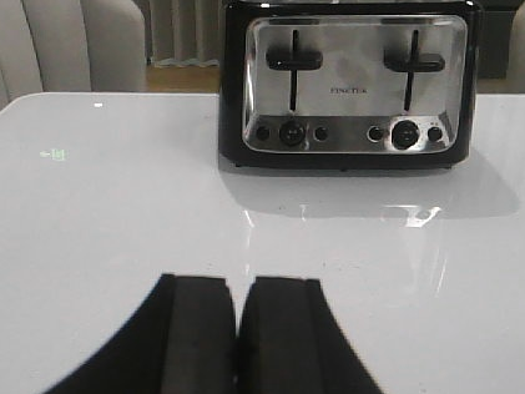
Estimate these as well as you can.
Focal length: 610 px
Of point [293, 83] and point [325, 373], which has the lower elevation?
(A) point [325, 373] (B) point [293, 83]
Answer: (B) point [293, 83]
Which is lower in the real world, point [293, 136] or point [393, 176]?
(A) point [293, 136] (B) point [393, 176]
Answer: (B) point [393, 176]
